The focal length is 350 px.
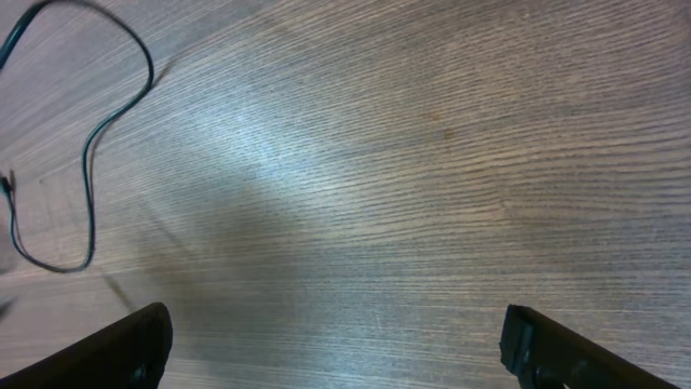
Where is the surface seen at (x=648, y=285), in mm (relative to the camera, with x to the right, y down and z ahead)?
(135, 41, 153)

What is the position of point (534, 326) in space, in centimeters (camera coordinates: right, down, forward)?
(4.6, 3.2, 8.3)

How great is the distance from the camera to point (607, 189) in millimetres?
155

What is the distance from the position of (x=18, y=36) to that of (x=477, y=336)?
45.7 cm

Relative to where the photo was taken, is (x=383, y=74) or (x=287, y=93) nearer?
(x=383, y=74)

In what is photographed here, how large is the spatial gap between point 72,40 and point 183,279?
0.22 meters

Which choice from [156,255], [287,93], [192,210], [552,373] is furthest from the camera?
[156,255]

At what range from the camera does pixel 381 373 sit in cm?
21.3

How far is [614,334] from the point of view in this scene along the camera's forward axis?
161mm

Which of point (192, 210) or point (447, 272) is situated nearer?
point (447, 272)

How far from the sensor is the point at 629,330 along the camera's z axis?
0.519 feet

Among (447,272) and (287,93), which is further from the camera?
(287,93)

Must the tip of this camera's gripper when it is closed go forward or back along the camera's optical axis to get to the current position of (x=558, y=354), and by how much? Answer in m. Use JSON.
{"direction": "back", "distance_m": 0.021}

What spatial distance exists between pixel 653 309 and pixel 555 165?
75mm

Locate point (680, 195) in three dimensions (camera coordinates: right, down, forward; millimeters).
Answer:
(141, 1, 145)

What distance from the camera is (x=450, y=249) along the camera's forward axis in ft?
0.61

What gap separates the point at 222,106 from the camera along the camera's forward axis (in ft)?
0.78

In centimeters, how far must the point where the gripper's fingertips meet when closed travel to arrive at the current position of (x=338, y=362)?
14.9

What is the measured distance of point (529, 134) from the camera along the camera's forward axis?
16.5 cm

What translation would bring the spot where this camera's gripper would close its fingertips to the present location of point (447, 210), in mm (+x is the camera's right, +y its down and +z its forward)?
(56, -26, 90)

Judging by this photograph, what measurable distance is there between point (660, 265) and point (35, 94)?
47.8 cm

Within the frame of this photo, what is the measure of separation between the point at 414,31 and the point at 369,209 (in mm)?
97

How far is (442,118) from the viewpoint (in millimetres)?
180

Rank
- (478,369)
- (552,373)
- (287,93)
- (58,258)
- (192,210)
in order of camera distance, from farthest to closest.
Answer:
(58,258)
(192,210)
(287,93)
(478,369)
(552,373)

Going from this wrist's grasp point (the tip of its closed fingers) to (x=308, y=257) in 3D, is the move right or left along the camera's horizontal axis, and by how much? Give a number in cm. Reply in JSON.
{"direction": "left", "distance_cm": 2.1}

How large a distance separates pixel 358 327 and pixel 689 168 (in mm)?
177

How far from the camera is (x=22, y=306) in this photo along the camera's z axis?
38.6 centimetres
